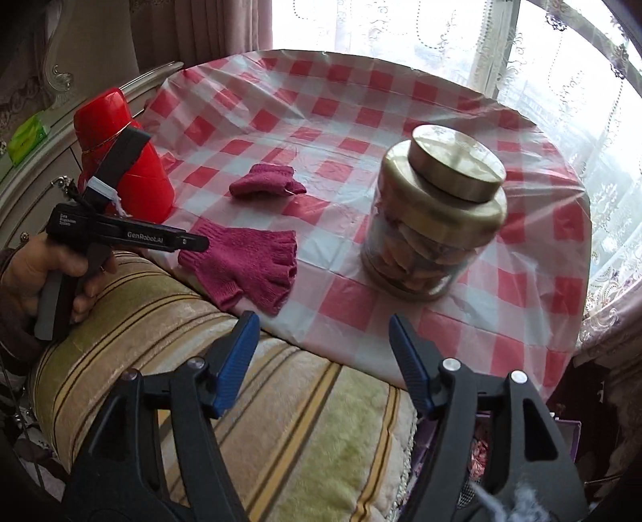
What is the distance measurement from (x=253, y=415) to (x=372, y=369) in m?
0.135

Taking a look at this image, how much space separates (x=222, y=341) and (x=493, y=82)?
2.537 feet

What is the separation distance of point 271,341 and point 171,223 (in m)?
0.254

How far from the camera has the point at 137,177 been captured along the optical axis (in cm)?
25.9

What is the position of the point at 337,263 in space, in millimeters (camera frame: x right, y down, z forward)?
(16, 16, 304)

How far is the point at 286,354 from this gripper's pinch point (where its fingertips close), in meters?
0.105

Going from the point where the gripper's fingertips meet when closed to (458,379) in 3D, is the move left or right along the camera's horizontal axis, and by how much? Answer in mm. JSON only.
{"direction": "right", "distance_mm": 42}

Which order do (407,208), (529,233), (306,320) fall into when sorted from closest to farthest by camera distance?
1. (407,208)
2. (306,320)
3. (529,233)

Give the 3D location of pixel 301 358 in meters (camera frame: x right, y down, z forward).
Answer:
(-0.021, 0.099, 0.213)

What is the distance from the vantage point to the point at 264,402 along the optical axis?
0.489 feet

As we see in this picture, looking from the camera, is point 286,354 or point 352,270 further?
point 352,270

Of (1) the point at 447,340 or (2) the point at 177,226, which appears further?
(2) the point at 177,226

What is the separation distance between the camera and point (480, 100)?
42.5cm

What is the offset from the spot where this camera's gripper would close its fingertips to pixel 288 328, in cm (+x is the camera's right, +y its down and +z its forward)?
(-3.9, 4.7, 12.6)

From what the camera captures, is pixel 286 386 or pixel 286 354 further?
pixel 286 354

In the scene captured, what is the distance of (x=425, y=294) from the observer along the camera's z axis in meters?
0.267

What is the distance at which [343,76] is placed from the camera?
0.514 m

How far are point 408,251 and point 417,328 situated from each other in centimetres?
9.2

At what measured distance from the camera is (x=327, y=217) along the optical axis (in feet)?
1.146

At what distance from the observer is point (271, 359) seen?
0.633 feet

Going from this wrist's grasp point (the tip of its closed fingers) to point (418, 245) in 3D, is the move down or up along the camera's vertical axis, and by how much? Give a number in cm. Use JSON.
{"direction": "up", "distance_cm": 4.1}

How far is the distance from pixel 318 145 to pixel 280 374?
0.433m

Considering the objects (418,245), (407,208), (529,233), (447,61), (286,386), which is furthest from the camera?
(447,61)

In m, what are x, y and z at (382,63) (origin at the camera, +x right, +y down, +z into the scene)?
(0.147, -0.468, 0.476)

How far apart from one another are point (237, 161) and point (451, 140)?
382 millimetres

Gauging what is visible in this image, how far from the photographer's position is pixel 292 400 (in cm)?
15.8

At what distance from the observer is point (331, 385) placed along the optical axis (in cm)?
18.5
